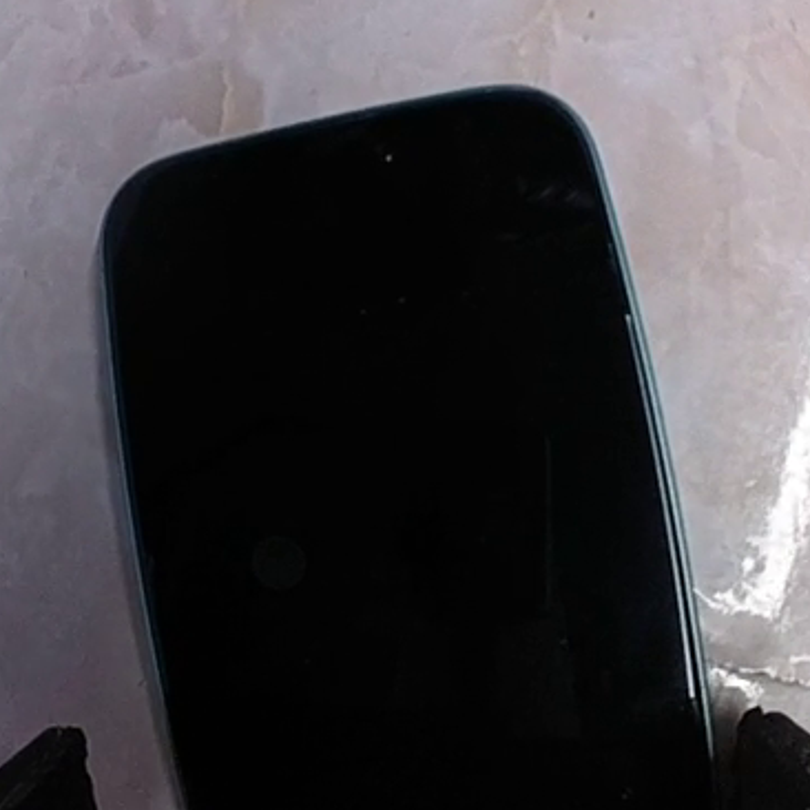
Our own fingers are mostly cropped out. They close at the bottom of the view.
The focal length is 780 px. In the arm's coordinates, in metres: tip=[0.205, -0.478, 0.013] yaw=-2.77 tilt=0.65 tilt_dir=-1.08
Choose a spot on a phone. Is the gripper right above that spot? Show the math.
Phone: at (403, 494)
Going straight down, the gripper lands at: (415, 765)
Gap right in the picture: about 0.000 m
Gap up in the picture: about 0.038 m
Picture right, in the arm's axes = (cos(yaw), sin(yaw)) = (cos(-2.77), sin(-2.77)) = (-0.932, -0.363)
Picture up, in the arm's axes = (-sin(yaw), cos(yaw)) = (0.363, -0.932)
Move = gap right * picture right + gap up * picture up = 0.000 * (-0.932, -0.363) + 0.038 * (0.363, -0.932) = (0.014, -0.035) m
Goal = tip + move = (0.205, -0.478) + (0.014, -0.035) = (0.219, -0.513) m
Distance to move = sqrt(0.014^2 + (-0.035)^2) = 0.038 m
Lined up (within 0.02 m)? 0.038 >= 0.02, so no
